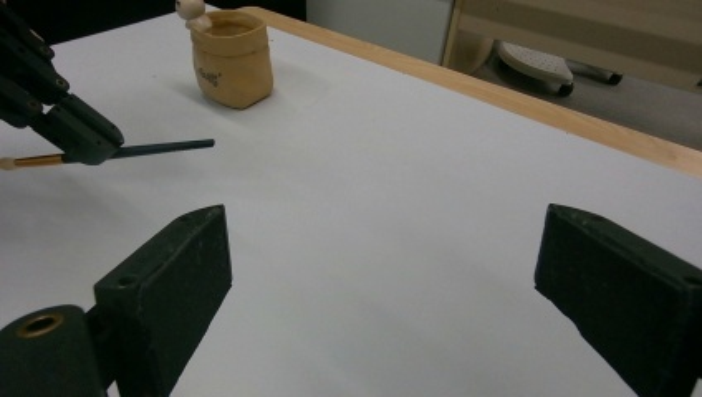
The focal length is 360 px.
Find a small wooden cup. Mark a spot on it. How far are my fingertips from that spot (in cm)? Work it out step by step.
Where the fingertips would meet: at (378, 219), depth ≈ 11.2 cm
Small wooden cup: at (230, 47), depth ≈ 33.4 cm
Forward = object depth - fingertip depth = 33.4 - 11.2 = 22.2 cm
Right of the fingertips ≈ -12.0 cm
Down from the fingertips ≈ -14.7 cm
Straight-line distance = √(forward² + right² + down²) = √(22.2² + (-12.0)² + (-14.7)²) = 29.2 cm
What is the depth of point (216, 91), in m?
0.369
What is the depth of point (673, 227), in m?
0.279
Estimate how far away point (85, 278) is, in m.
0.231
